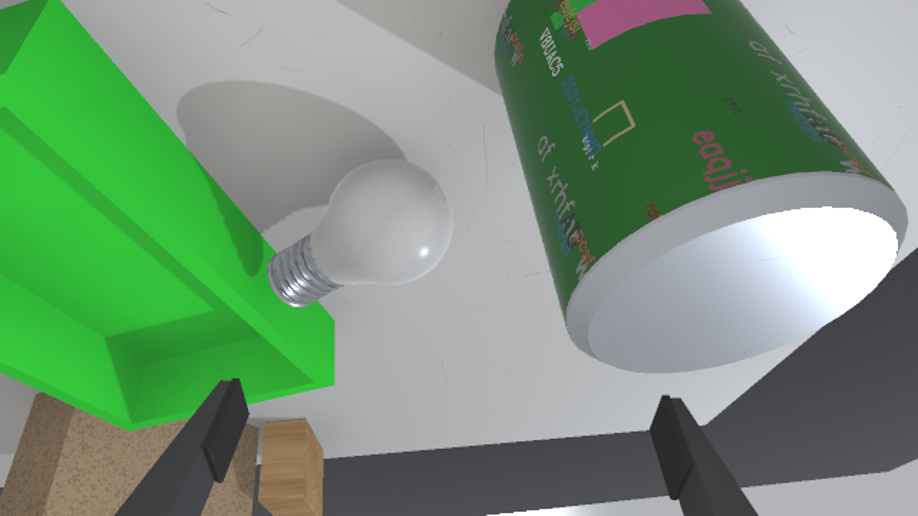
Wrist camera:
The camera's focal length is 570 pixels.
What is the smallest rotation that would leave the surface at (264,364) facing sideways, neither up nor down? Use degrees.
roughly 0°
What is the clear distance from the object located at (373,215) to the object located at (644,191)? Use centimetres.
roughly 3.6 centimeters
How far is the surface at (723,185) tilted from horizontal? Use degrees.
roughly 87°
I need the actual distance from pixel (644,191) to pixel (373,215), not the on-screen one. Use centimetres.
roughly 10.7 centimeters
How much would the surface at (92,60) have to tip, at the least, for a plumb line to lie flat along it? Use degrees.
roughly 0°
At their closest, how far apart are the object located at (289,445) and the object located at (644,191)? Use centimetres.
roughly 29.8 centimeters
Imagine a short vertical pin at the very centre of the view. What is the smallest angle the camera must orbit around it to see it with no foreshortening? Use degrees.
roughly 37°
